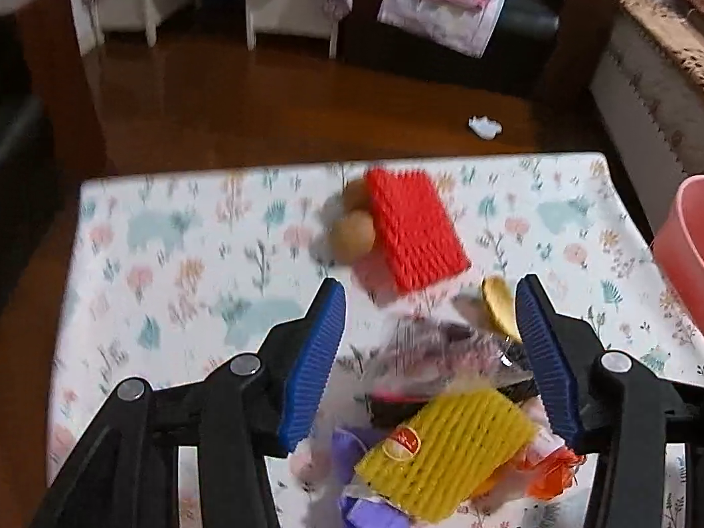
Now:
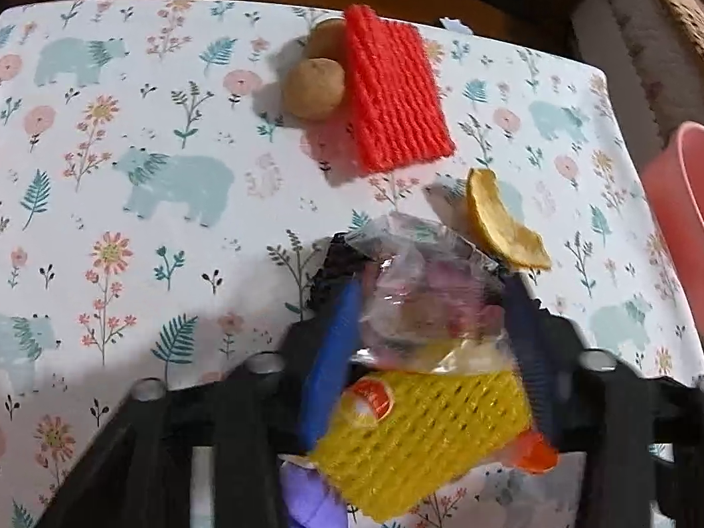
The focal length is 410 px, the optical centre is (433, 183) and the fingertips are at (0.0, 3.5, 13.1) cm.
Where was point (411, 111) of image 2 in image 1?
[430, 241]
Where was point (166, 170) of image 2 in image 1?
[251, 312]
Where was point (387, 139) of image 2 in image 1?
[413, 266]
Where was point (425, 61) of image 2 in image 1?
[436, 197]
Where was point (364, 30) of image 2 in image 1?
[382, 186]
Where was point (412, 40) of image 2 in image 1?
[423, 182]
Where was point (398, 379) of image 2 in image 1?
[422, 419]
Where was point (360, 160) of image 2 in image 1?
[397, 285]
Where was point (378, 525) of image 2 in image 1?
out of view
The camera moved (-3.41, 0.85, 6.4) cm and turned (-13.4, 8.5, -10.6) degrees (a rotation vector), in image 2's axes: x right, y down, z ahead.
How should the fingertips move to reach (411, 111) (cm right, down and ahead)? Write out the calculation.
Match in image 1: (430, 241)
Lens distortion: small
Without the rotation = (430, 241) rotated by (13.4, -8.5, 10.6) degrees = (367, 138)
Parallax in x = 367 - 411 = -44 px
Pixels from centre = 367 - 433 = -66 px
Depth = (focal length * move right - pixels from centre * move ahead) / parallax = (410 * (-3.41) - (-66) * 6.4) / (-44) = (-1398.1 - (-422.4)) / (-44) = -975.7 / (-44) = 22.2 cm
Right of the camera = (x - centre x) * depth / focal length = (411 - 433) * 22.2 / 410 = -1.2 cm
Down from the camera = (y - centre y) * depth / focal length = (111 - 183) * 22.2 / 410 = -3.9 cm
From the fingertips = (right, down, depth) - fingertips = (-1.2, -3.9, 22.2) - (0.0, 3.5, 13.1) = (-1.2, -7.4, 9.1) cm
Between the fingers? no
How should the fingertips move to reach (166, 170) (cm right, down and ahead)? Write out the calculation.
Match in image 1: (251, 312)
Lens distortion: too large to triangulate
Depth by eye ≈ 17.4 cm
Right of the camera ≈ -13.4 cm
Down from the camera ≈ -0.7 cm
From the fingertips = (right, down, depth) - fingertips = (-13.4, -0.7, 17.4) - (0.0, 3.5, 13.1) = (-13.4, -4.2, 4.3) cm
Between the fingers? no
